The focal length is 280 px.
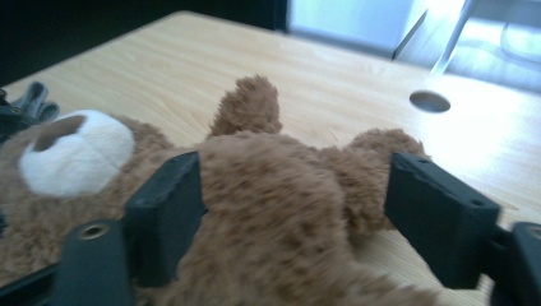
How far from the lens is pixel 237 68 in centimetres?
43.6

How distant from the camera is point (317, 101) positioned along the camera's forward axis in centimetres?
36.9

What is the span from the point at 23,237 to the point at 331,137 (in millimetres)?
275

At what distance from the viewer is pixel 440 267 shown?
0.246 ft

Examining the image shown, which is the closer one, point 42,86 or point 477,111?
point 42,86

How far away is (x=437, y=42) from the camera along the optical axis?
178.8cm

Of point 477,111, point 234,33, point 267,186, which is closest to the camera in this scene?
point 267,186

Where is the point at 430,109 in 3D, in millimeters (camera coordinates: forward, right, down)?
(352, 205, -56)

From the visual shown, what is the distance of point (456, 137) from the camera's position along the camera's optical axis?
1.034 ft

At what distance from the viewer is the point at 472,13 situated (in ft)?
4.617

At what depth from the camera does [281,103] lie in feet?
1.205

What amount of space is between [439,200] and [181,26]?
0.607m

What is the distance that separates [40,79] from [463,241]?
563mm

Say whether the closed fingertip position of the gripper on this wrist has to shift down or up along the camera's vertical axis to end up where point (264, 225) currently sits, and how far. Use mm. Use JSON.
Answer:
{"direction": "down", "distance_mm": 32}

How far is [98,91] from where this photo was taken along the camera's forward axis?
0.402 meters

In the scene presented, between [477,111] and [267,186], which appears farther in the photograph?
[477,111]

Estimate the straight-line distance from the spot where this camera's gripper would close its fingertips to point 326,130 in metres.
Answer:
0.225

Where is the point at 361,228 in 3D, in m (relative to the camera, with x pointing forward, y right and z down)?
(0.203, 0.067, 0.056)

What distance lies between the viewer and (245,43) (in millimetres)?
496

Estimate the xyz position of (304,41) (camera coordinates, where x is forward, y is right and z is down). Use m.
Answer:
(0.494, 0.061, -0.199)

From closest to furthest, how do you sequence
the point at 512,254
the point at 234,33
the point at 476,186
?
1. the point at 512,254
2. the point at 476,186
3. the point at 234,33

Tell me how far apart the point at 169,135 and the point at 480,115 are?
0.381 m

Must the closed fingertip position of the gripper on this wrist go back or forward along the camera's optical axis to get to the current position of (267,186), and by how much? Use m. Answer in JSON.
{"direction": "forward", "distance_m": 0.045}

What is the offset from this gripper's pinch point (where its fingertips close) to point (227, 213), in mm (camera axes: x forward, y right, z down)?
(37, -32, 26)

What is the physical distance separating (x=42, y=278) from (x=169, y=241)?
2.7 centimetres

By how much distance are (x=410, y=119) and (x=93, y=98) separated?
42.5cm
